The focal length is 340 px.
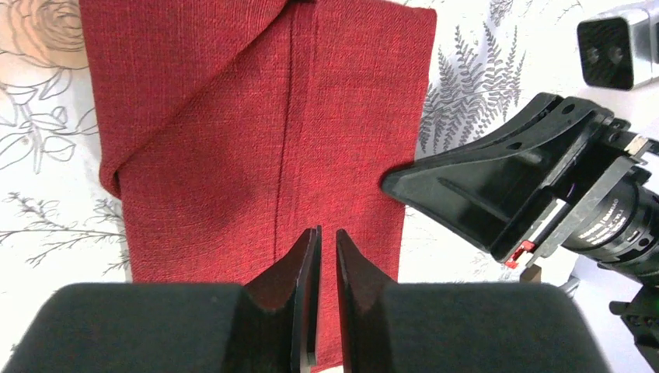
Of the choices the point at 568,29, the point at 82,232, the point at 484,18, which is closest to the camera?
the point at 82,232

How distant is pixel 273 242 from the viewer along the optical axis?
183 millimetres

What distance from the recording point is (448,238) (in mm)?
310

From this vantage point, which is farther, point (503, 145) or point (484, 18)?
point (484, 18)

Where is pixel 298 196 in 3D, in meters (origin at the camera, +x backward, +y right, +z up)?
(-0.182, -0.018, -0.003)

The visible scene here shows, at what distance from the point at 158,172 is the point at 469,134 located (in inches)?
9.03

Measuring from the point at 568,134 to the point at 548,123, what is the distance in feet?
0.041

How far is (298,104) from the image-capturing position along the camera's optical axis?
161mm

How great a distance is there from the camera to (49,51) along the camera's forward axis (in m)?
0.111

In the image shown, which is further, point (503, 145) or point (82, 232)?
point (503, 145)

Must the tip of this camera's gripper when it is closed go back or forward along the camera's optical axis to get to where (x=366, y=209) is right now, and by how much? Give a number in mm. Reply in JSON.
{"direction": "forward", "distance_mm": 63}

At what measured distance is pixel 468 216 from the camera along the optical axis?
0.214 m

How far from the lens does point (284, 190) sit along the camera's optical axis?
0.176m

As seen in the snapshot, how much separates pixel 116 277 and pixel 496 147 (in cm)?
21.3

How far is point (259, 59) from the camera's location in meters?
0.144

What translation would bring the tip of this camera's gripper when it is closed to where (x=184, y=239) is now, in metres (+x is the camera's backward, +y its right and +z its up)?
(-0.003, -0.065, -0.004)

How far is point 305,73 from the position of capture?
0.514 ft

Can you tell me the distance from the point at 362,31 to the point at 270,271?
0.126m

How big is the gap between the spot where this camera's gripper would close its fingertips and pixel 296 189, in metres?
0.039

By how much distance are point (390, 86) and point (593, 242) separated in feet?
0.512

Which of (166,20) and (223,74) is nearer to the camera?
(166,20)

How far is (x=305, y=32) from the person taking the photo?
14.9 cm

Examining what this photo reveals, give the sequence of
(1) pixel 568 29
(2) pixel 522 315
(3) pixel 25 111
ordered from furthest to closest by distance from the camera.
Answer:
(1) pixel 568 29 → (3) pixel 25 111 → (2) pixel 522 315

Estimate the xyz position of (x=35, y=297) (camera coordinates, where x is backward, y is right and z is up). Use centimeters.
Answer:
(-13.4, -12.0, -4.3)

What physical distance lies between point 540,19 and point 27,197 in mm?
352

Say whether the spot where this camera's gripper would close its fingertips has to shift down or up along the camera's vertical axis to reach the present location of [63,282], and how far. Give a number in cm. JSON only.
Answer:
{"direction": "down", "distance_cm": 2.0}

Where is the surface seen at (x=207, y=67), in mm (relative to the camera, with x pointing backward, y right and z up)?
(-127, -47, 47)
